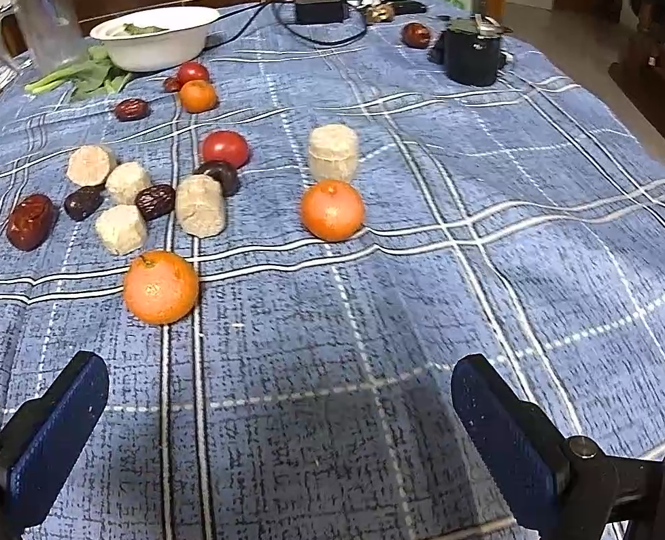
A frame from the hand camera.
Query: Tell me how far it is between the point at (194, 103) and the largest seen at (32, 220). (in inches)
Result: Approximately 6.7 inches
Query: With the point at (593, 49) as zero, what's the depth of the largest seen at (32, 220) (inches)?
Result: Approximately -97.1 inches
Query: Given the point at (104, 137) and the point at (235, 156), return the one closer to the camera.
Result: The point at (235, 156)
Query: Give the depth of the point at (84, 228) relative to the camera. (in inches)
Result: Approximately 9.3 inches
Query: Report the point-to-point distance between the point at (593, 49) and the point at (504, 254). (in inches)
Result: Approximately 148.1 inches
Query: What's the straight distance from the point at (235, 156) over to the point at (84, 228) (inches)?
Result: Approximately 4.4 inches
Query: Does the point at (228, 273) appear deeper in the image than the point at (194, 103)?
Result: No
